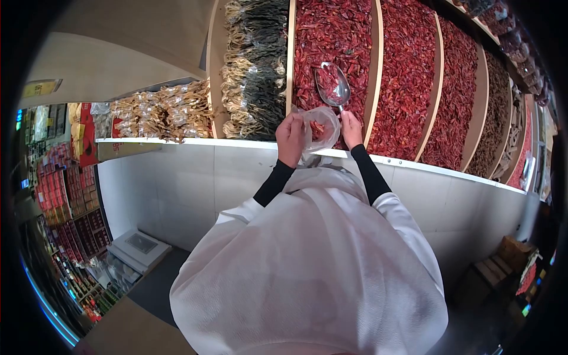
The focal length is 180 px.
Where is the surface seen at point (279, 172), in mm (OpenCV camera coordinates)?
(-21, -10, 411)

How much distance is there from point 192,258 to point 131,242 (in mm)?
2840

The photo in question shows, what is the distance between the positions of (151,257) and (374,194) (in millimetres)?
2535

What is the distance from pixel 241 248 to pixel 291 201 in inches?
5.90

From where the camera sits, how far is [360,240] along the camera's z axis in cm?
27.7

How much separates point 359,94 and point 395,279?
0.55m

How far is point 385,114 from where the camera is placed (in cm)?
51.5

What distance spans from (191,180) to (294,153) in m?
1.65

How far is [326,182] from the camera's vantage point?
0.53 metres

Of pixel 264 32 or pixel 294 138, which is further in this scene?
pixel 264 32

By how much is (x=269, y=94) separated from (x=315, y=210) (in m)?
0.43

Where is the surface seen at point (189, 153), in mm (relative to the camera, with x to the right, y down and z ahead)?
(-961, -236, 1577)

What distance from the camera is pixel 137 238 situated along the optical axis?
1.95 m

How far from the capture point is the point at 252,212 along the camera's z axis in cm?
40.5

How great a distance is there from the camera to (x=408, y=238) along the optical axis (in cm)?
30.9

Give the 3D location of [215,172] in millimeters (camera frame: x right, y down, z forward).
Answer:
(-681, -49, 1619)

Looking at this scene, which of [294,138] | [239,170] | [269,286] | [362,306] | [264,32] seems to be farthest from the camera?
[239,170]

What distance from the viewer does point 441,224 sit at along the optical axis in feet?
5.30

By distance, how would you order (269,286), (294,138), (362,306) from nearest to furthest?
(362,306), (269,286), (294,138)

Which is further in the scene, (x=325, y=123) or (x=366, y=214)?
(x=325, y=123)

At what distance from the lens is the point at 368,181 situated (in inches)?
18.28

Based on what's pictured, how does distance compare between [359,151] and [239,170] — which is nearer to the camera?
[359,151]

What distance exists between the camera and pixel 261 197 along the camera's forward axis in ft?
1.38
